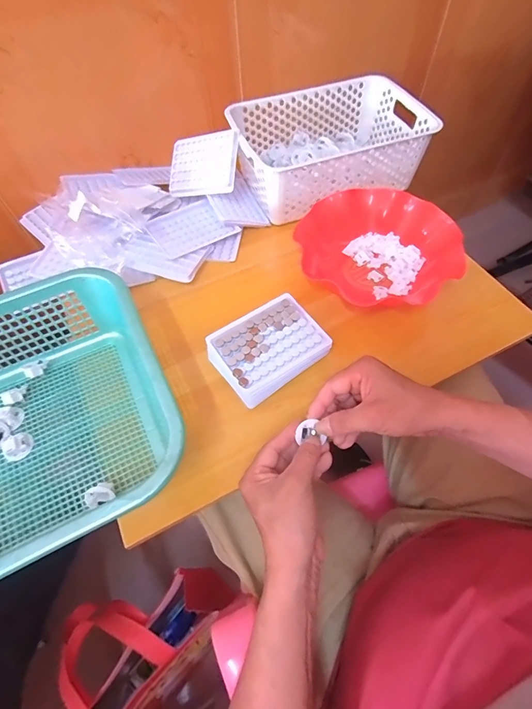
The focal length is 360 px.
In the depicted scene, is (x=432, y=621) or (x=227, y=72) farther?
(x=227, y=72)

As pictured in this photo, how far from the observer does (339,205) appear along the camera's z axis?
1.866ft

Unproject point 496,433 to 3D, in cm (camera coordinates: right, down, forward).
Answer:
(21.2, 7.3, 33.5)

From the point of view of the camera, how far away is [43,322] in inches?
18.37

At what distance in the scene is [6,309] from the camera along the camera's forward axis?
437 millimetres

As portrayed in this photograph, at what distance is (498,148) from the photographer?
139.1cm

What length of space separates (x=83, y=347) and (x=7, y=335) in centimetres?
8.7

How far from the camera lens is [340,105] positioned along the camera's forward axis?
684mm

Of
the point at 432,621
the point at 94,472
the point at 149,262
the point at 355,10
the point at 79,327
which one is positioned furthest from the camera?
the point at 355,10

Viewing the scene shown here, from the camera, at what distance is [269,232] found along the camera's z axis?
63.9cm

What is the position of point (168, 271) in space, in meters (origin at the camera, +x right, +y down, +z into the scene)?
(-0.146, -0.125, 0.545)

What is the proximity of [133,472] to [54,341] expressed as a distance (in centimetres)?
21.6

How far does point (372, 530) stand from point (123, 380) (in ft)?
1.256

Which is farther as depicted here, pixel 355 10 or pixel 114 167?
pixel 355 10

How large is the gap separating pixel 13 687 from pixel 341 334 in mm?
706

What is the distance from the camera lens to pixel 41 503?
400 millimetres

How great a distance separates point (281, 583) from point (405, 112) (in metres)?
0.736

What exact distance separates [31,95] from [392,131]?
601 mm

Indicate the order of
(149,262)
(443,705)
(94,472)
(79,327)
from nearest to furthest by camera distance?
(443,705)
(94,472)
(79,327)
(149,262)

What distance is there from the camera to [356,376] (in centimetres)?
35.6

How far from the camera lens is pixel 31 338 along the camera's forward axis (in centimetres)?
47.3

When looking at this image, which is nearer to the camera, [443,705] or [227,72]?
[443,705]

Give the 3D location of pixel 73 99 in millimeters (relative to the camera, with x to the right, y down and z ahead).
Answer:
(-299, -397, 567)
